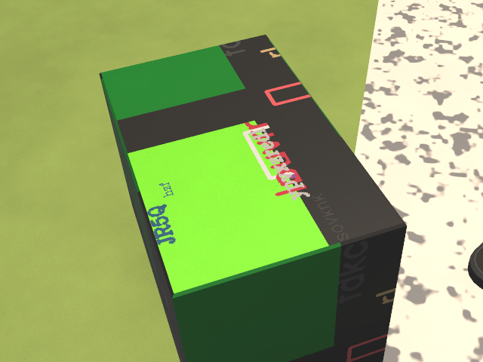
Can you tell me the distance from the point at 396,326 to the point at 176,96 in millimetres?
122

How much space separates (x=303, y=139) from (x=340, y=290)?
52mm

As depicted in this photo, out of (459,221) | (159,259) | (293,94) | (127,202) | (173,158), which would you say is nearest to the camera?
(159,259)

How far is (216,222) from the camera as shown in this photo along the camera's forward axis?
189mm

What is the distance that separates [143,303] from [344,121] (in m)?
0.149

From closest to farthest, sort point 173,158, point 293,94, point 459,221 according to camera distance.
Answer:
point 173,158, point 293,94, point 459,221

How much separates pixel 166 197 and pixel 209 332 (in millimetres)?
43

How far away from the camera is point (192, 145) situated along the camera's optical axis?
0.215 metres

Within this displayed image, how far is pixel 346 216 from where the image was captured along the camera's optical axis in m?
0.188

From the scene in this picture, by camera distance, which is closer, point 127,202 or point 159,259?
point 159,259

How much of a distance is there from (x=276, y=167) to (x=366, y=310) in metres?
0.055

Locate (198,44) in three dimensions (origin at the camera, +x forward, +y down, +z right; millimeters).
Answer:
(407, -87, -27)

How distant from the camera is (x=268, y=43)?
0.259 m

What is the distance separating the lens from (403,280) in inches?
10.38

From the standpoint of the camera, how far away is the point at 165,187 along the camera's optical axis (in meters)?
0.201

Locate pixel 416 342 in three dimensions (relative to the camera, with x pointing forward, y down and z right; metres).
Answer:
(0.242, 0.061, 0.067)

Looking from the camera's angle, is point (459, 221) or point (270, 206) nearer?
point (270, 206)

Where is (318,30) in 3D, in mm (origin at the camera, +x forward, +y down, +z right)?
(411, -97, 49)

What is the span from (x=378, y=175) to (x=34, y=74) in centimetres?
22.0

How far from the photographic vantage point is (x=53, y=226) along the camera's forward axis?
29.8cm

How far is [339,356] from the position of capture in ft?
0.728

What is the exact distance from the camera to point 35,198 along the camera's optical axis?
1.024 feet

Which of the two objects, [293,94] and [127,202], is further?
[127,202]
